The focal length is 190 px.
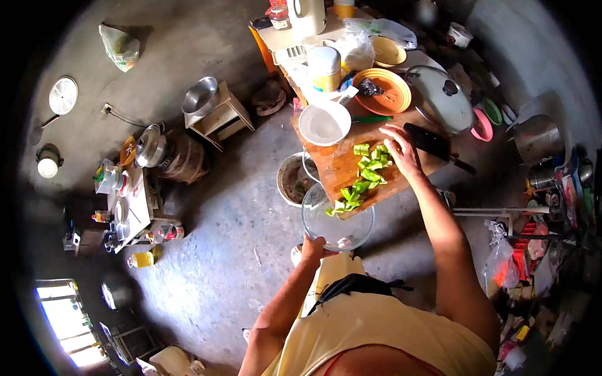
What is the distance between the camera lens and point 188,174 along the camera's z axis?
4.450 ft

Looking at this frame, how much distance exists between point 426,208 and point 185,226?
5.993 ft

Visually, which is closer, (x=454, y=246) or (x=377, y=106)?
(x=454, y=246)

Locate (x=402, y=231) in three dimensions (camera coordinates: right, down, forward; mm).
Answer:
(738, 319, 1248)

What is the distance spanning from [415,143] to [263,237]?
1231 millimetres

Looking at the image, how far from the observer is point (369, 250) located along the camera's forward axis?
4.235 ft

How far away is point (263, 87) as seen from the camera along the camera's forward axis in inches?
54.95

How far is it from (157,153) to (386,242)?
5.700 ft

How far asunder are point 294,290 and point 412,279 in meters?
1.25

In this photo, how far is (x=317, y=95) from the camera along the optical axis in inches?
23.37

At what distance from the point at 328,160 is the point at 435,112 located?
0.43 m

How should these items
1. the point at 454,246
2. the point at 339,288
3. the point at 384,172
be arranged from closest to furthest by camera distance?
the point at 454,246, the point at 339,288, the point at 384,172

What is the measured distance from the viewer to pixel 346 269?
0.74m

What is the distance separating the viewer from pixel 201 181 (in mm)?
1519

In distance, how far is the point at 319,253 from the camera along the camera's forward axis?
0.47 m

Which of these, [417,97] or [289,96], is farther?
[289,96]

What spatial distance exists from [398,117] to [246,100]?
4.328ft

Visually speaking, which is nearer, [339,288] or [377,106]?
[339,288]

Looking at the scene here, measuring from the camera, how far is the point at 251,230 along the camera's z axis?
4.701 feet

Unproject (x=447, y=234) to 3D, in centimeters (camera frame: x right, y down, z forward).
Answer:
(30.5, 9.7, 30.9)

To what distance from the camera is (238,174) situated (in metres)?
1.52

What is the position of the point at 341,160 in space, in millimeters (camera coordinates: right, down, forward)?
(116, -78, 542)

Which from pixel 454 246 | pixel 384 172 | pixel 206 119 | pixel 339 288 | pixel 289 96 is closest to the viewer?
pixel 454 246
